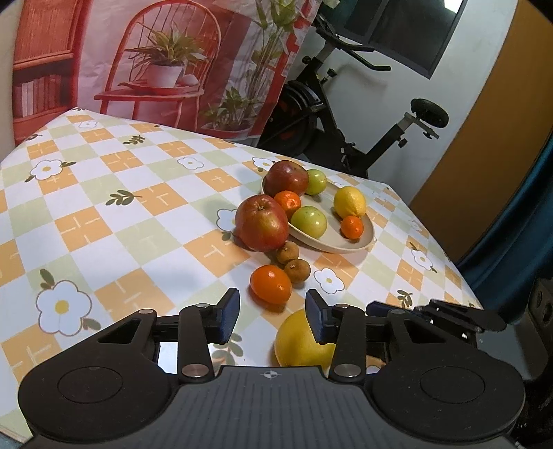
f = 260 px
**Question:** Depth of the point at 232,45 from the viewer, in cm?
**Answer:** The camera is 82.2 centimetres from the point at 232,45.

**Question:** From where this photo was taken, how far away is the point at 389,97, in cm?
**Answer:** The camera is 124.3 centimetres from the point at 389,97.

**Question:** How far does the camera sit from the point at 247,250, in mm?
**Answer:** It's about 300 millimetres away.

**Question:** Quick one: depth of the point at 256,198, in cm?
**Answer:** The point at 256,198 sits about 28.2 centimetres away.

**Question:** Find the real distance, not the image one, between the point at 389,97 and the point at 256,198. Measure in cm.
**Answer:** ~141.8 centimetres

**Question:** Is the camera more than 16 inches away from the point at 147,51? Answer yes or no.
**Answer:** yes

